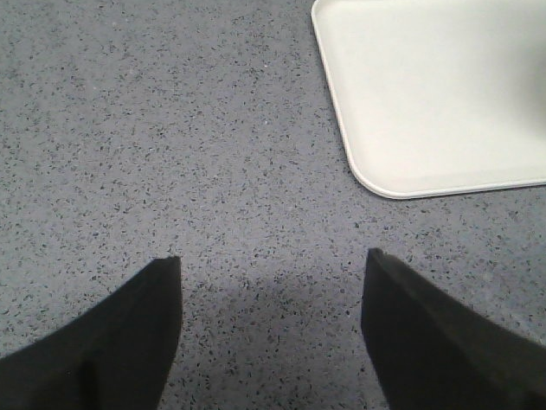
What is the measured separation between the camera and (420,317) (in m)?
0.082

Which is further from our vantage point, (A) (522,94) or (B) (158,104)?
(A) (522,94)

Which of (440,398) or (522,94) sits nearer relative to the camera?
(440,398)

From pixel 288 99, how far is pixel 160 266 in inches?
10.35

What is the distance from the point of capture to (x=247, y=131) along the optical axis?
32.6cm

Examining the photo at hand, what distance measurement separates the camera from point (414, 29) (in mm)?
383

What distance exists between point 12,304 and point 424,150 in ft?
0.977

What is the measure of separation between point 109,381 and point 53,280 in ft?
0.752

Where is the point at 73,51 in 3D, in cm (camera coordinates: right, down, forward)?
(-16.5, -12.7, 35.0)

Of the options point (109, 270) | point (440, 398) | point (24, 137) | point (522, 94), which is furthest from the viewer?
point (522, 94)

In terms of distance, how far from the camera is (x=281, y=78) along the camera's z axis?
352mm

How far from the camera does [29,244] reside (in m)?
0.278

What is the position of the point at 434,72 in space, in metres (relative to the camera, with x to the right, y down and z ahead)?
(0.138, -0.114, 0.362)

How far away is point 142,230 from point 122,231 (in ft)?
0.042

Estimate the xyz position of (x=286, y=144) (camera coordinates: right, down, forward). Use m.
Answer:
(0.011, -0.047, 0.323)

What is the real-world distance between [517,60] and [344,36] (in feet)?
0.500

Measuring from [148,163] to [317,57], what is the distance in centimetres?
17.0

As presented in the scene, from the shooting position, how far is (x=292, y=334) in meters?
0.263

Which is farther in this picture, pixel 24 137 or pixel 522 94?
pixel 522 94

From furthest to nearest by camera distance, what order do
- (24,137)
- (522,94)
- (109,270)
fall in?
1. (522,94)
2. (24,137)
3. (109,270)

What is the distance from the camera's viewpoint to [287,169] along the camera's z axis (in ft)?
1.031

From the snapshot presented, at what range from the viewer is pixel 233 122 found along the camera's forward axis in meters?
0.329

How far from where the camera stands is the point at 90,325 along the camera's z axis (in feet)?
0.253
